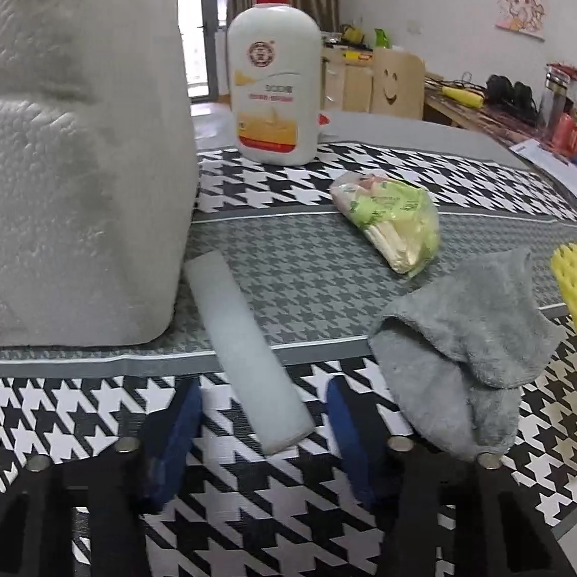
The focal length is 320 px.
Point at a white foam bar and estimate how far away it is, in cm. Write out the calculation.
Location: (255, 350)
Edges: (219, 364), (265, 340)
Span in pixels = √((265 - 219)² + (364 - 340)²) = 52 px
Actual span ≈ 2.2 cm
Depth = focal length · actual span / span in pixels = 320 · 2.2 / 52 = 13.5 cm
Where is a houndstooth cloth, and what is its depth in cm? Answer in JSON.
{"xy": [55, 407], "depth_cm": 12.3}
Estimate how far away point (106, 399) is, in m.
0.127
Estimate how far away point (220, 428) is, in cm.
12.0
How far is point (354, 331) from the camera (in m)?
0.149
